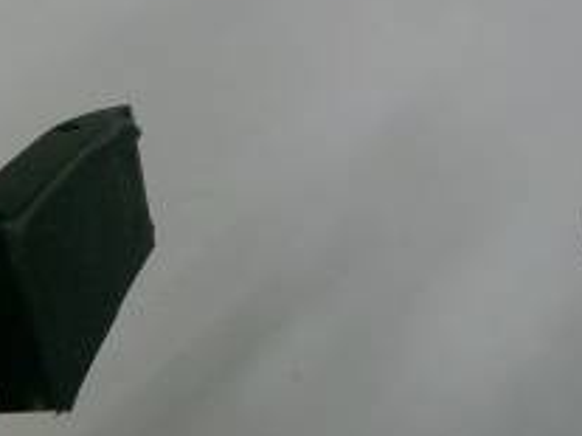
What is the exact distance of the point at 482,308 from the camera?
0.157m

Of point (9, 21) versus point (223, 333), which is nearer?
point (223, 333)

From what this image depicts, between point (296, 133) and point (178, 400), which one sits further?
point (296, 133)

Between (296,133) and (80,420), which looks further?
(296,133)

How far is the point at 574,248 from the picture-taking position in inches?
6.42

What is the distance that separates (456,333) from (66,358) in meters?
0.103

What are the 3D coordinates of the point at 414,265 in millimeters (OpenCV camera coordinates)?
(33, 13, 161)

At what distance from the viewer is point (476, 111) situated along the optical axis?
176 millimetres

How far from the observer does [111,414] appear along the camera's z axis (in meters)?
0.147

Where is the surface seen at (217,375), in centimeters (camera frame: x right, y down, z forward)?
(-1.7, 3.8, 15.1)

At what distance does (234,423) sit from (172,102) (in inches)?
3.45

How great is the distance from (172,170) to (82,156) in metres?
0.080

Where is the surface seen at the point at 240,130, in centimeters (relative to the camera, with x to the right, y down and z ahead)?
(-1.4, -2.4, 17.2)

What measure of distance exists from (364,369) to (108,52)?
0.374 ft

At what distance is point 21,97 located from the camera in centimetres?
17.3

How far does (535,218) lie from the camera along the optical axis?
16.6 centimetres

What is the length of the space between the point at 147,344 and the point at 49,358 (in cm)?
7.5

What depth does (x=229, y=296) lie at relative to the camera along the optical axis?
0.514 ft

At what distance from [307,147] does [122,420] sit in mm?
84

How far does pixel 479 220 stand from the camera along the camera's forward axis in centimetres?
16.5

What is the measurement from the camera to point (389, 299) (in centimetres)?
15.8
